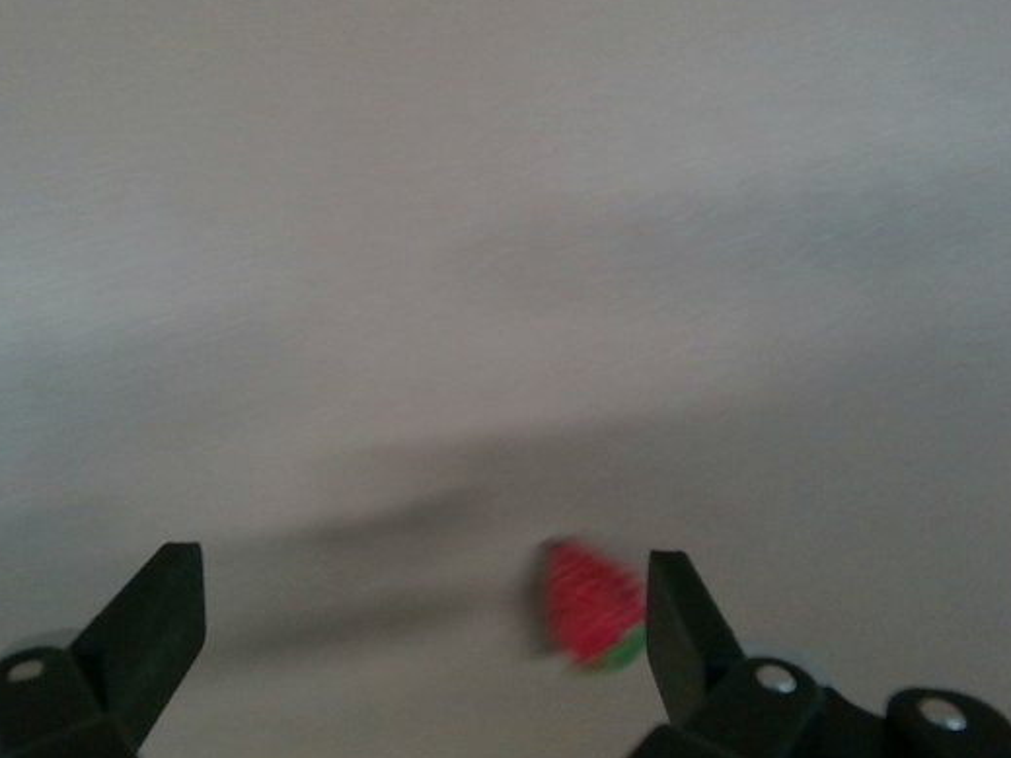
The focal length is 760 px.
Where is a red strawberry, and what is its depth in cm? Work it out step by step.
Pixel: (595, 599)
Edge pixels: (594, 552), (594, 667)
Span in the image = 667 - 552 = 115 px
Actual span ≈ 3.3 cm
Distance = focal length × actual span / span in the image = 760 × 3.3 / 115 = 21.8 cm
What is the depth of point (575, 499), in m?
0.23
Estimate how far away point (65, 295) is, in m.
0.22
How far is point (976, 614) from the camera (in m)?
0.24
